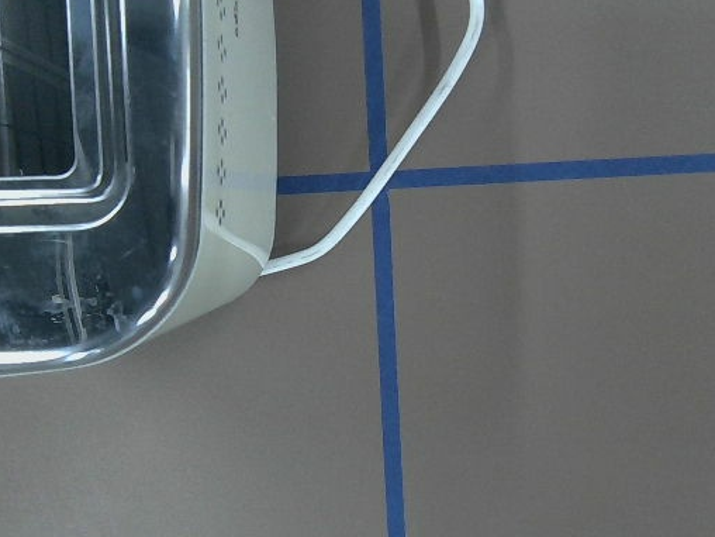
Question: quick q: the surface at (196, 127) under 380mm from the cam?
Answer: yes

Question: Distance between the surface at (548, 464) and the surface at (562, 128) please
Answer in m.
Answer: The distance from the surface at (548, 464) to the surface at (562, 128) is 0.186m.

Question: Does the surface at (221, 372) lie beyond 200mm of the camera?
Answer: yes

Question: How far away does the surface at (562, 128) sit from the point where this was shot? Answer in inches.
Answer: From the viewpoint of this photo, the surface at (562, 128) is 14.0in away.

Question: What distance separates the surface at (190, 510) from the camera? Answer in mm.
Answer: The camera is separated from the surface at (190, 510) by 373mm.

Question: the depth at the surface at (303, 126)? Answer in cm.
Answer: The surface at (303, 126) is at a depth of 35.9cm.

